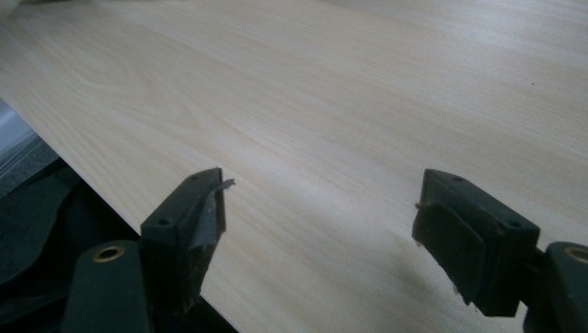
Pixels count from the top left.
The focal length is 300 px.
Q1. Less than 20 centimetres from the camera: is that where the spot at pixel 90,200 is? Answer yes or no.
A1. No

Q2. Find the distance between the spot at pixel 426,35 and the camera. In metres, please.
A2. Approximately 0.180 metres

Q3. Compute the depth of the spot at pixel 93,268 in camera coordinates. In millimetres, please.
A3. Approximately 60 millimetres

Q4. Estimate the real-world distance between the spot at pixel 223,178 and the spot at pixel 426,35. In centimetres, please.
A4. Approximately 14.5 centimetres

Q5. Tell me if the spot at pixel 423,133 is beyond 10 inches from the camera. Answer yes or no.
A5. No

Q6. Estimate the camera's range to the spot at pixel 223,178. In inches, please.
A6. Approximately 6.2 inches

